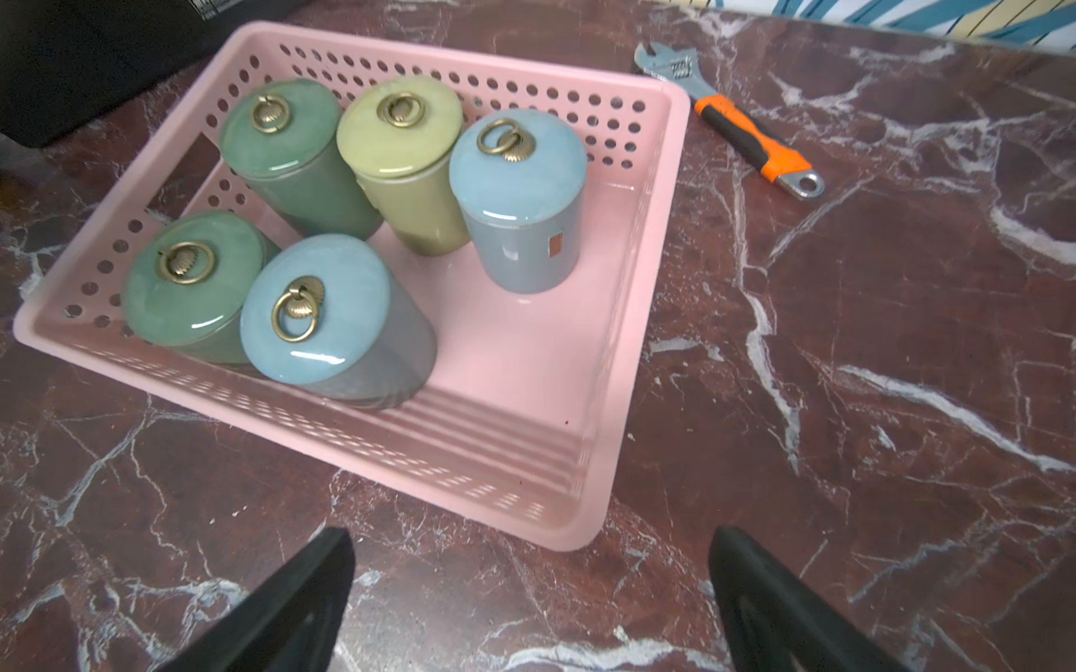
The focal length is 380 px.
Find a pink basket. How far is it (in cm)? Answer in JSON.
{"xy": [502, 444], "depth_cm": 24.9}
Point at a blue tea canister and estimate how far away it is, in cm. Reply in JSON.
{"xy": [517, 169], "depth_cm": 20.7}
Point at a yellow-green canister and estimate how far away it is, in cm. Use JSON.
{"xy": [398, 131], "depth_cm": 22.2}
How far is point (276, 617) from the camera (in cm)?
6.9
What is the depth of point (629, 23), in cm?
38.2
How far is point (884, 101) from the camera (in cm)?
32.3
